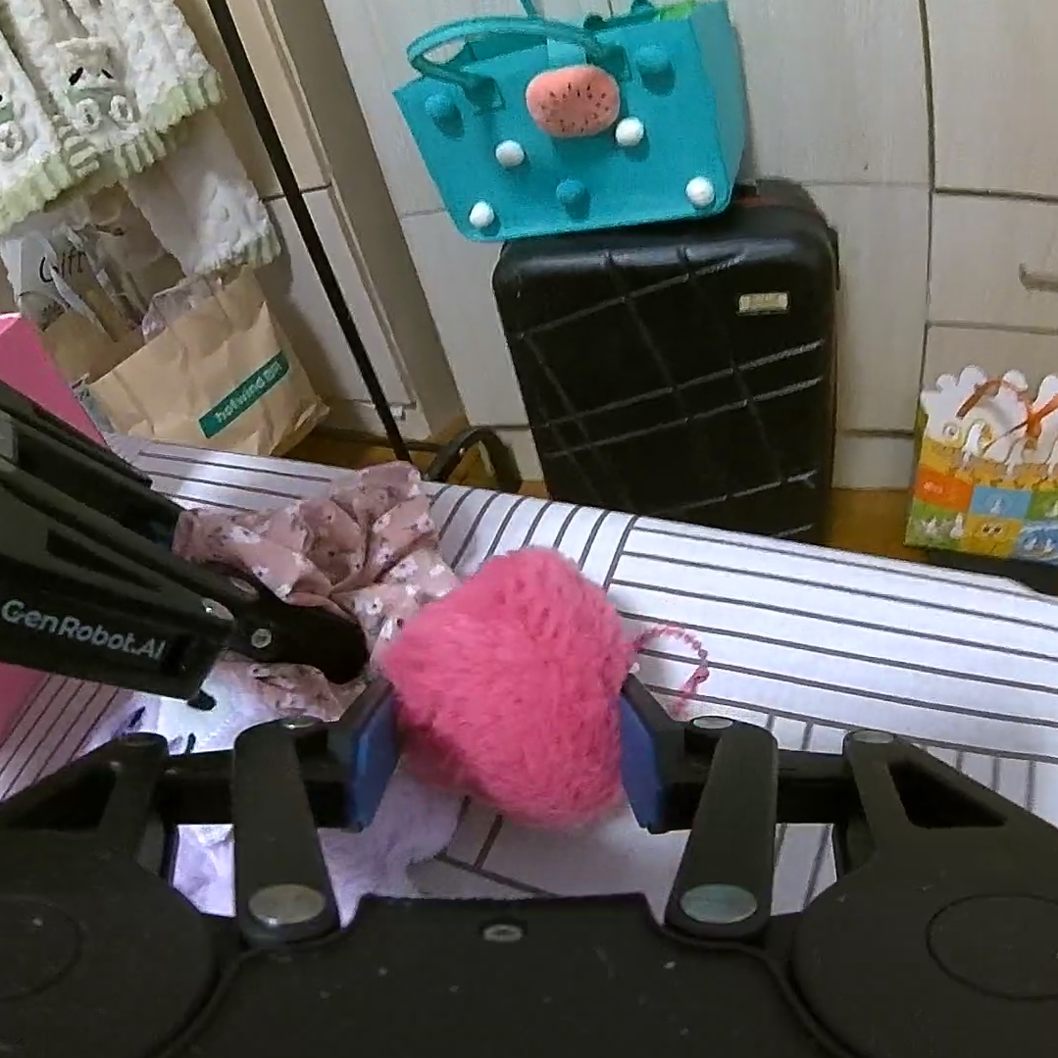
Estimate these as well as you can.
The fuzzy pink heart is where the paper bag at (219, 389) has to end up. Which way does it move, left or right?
right
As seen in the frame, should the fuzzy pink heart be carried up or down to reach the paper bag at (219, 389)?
up
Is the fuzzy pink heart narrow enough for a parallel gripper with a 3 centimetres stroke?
nope
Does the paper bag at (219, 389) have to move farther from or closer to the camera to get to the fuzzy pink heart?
closer
